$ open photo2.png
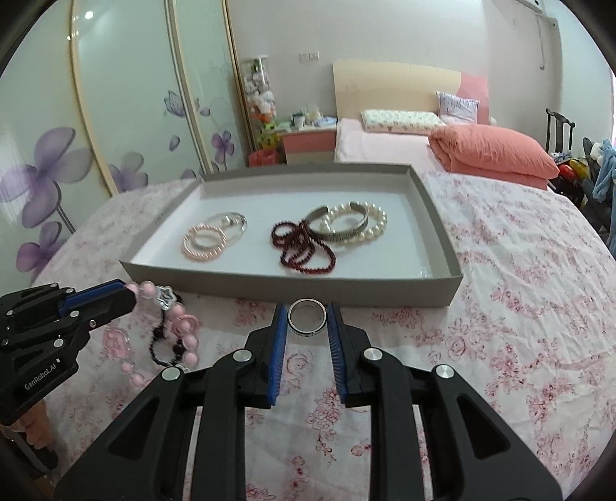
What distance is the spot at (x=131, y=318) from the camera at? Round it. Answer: 19 cm
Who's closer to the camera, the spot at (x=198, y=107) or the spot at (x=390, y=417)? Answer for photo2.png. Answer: The spot at (x=390, y=417)
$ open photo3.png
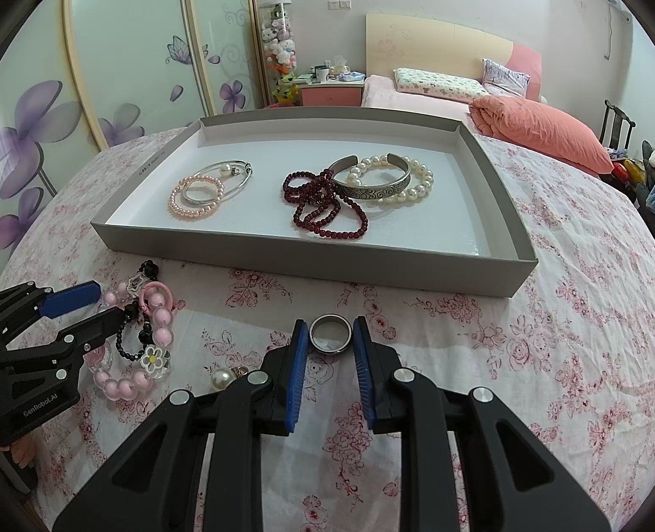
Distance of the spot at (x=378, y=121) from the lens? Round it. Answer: 25 cm
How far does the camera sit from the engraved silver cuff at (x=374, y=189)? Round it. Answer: 17 cm
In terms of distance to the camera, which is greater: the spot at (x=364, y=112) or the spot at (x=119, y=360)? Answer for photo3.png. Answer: The spot at (x=364, y=112)
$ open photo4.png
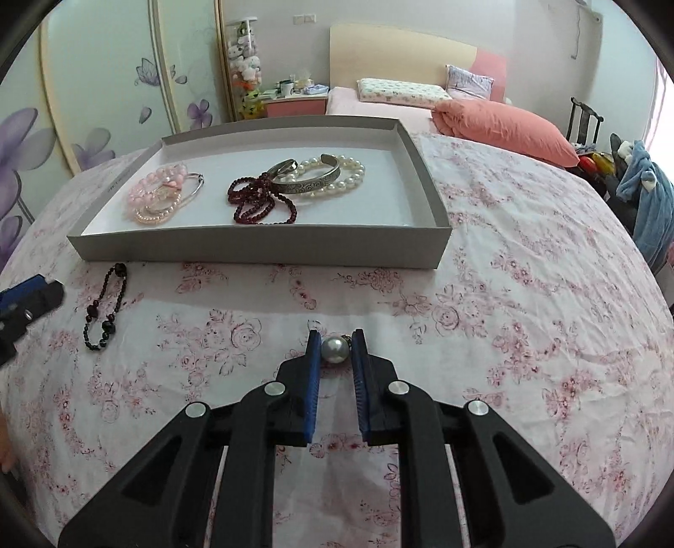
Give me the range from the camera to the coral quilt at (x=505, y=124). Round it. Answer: 80 cm
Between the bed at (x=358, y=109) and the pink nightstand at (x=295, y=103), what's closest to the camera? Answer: The bed
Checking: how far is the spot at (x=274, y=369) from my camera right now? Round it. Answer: 12 cm
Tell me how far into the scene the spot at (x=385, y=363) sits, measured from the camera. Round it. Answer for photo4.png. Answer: 9 cm
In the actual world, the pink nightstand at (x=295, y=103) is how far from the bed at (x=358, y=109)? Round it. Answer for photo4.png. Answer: 56 cm
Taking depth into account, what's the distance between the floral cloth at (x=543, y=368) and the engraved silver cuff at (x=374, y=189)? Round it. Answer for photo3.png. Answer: 16 cm
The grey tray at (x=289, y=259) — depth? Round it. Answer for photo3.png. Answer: 14 cm
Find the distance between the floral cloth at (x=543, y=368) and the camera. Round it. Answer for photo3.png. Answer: 10 cm
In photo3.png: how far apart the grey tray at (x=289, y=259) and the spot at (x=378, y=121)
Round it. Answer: 21 cm
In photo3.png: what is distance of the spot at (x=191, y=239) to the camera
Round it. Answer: 14 cm
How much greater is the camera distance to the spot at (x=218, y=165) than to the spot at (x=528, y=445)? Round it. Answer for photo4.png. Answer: 21 cm
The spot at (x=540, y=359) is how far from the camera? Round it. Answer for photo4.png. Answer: 11 cm
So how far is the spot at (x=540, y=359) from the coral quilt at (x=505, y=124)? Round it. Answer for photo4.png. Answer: 114 cm
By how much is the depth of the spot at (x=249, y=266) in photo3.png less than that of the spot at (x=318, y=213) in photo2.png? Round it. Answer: 11 cm
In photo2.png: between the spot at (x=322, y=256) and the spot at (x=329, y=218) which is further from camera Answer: The spot at (x=329, y=218)
